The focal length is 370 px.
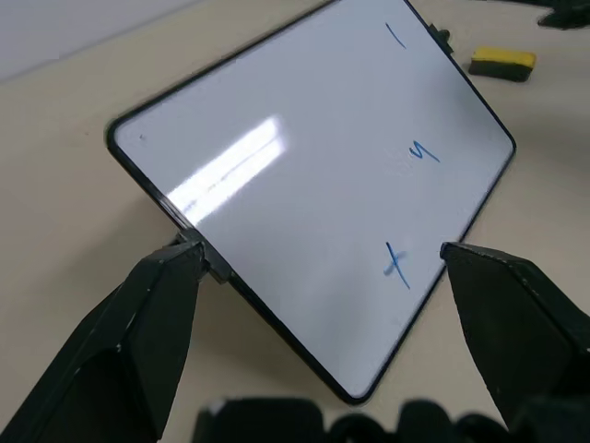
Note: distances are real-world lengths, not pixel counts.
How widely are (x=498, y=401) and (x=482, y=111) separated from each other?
247 millimetres

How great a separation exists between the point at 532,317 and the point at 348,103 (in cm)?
16.8

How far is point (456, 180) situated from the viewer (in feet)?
0.77

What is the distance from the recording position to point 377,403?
17.1cm

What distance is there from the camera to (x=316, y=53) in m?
0.21

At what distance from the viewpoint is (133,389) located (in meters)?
0.06

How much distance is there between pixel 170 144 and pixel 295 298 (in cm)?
9.0

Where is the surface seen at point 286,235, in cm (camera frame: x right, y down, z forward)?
(-0.4, 0.6, 17.6)

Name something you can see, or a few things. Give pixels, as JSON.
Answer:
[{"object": "eraser", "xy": [502, 64]}]

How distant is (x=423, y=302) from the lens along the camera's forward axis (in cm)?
20.0

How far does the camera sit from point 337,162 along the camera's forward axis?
19.8cm

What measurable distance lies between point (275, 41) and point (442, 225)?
144mm

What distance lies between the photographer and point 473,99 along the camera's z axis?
0.27 meters

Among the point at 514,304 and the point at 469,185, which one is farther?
the point at 469,185

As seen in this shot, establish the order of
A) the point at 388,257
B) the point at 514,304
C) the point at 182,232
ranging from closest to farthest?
the point at 514,304 < the point at 182,232 < the point at 388,257

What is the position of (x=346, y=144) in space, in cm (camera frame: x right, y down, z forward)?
(2.9, -4.5, 20.3)

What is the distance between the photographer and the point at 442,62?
0.847 ft

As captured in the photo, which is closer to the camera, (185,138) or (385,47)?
(185,138)
